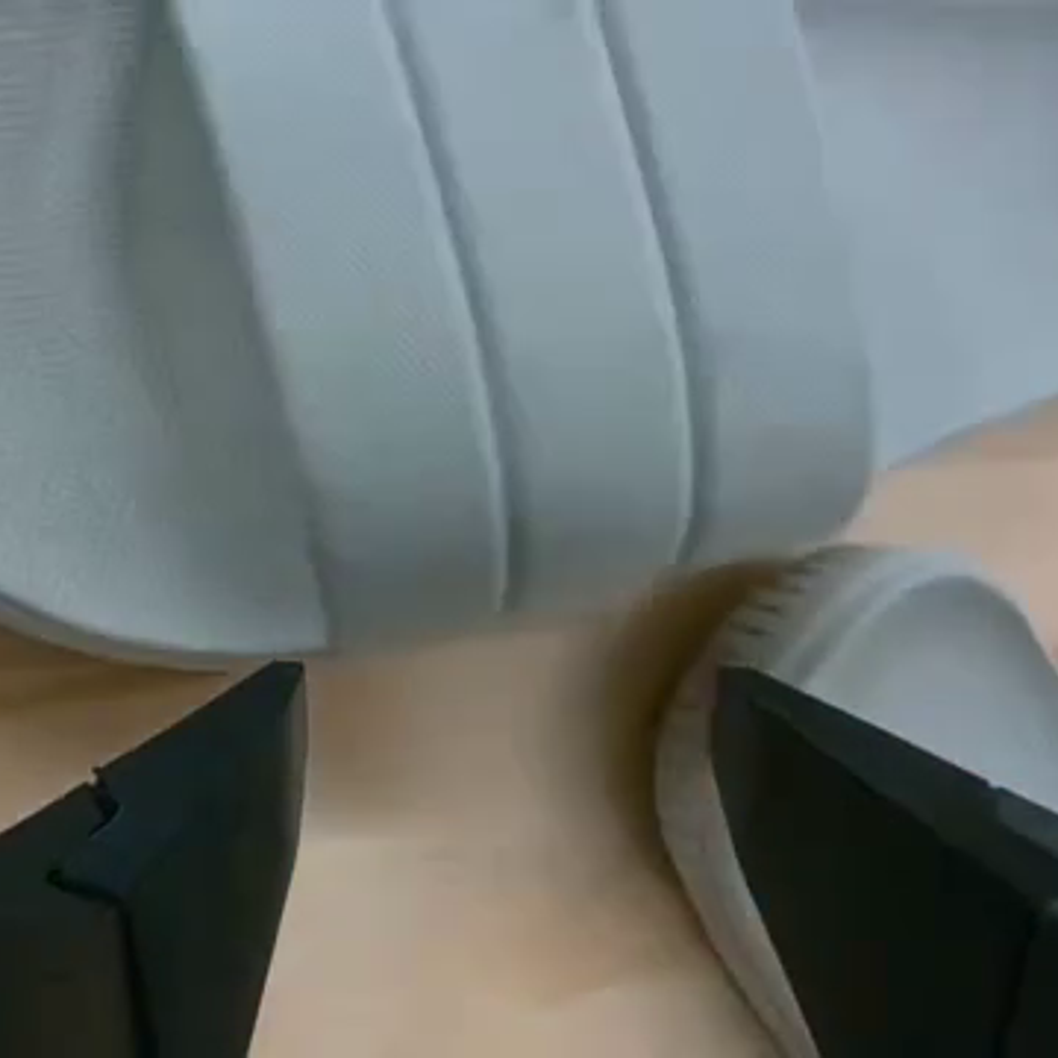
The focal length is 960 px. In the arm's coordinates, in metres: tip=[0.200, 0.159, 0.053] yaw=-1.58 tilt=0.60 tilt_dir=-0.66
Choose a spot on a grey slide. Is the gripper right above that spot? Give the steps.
Grey slide: pixel (310, 324)
Going straight down, the gripper lands at: (361, 687)
Offset right in the picture ≈ -0.024 m
Offset up in the picture ≈ 0.042 m
Picture right, in the arm's axes = (cos(yaw), sin(yaw)) = (cos(-1.58), sin(-1.58)) = (-0.009, -1.000)
Picture up, in the arm's axes = (-sin(yaw), cos(yaw)) = (1.000, -0.009)
Move = offset right × picture right + offset up × picture up = -0.024 × (-0.009, -1.000) + 0.042 × (1.000, -0.009) = (0.042, 0.024) m
Goal = tip + move = (0.200, 0.159) + (0.042, 0.024) = (0.242, 0.183) m
Distance to move = √(0.042² + 0.024²) = 0.048 m
Lined up (within 0.02 m)? 0.048 ≥ 0.02, so no
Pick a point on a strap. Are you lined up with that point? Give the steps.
Strap: pixel (506, 195)
Going straight down, the gripper lands at: (361, 687)
Offset right in the picture ≈ -0.004 m
Offset up in the picture ≈ 0.058 m
Picture right, in the arm's axes = (cos(yaw), sin(yaw)) = (cos(-1.58), sin(-1.58)) = (-0.009, -1.000)
Picture up, in the arm's axes = (-sin(yaw), cos(yaw)) = (1.000, -0.009)
Move = offset right × picture right + offset up × picture up = -0.004 × (-0.009, -1.000) + 0.058 × (1.000, -0.009) = (0.058, 0.003) m
Goal = tip + move = (0.200, 0.159) + (0.058, 0.003) = (0.258, 0.162) m
Distance to move = √(0.058² + 0.003²) = 0.058 m
Lined up (within 0.02 m)? 0.058 ≥ 0.02, so no
